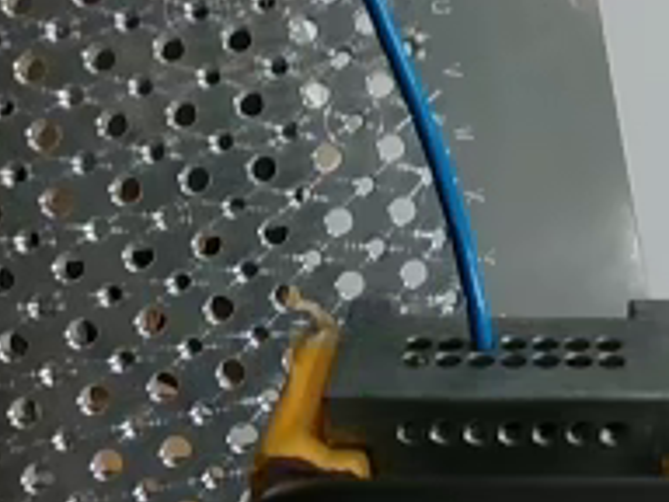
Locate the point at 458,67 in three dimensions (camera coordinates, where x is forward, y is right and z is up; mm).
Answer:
(322, 38, 57)

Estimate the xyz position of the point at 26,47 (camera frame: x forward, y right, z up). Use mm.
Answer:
(326, -89, 60)

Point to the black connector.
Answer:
(513, 367)

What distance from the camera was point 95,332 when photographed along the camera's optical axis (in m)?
0.329

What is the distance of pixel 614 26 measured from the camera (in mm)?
329

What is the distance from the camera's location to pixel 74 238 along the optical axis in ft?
1.074

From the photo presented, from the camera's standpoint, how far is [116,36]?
0.325 m

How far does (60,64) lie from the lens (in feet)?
1.068

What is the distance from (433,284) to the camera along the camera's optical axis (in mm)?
324

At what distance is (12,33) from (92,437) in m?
0.121

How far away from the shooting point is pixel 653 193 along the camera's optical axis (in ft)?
1.092

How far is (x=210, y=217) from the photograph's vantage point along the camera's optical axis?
0.326 meters

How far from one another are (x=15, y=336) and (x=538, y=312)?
15.7 centimetres

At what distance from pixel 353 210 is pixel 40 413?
110 mm
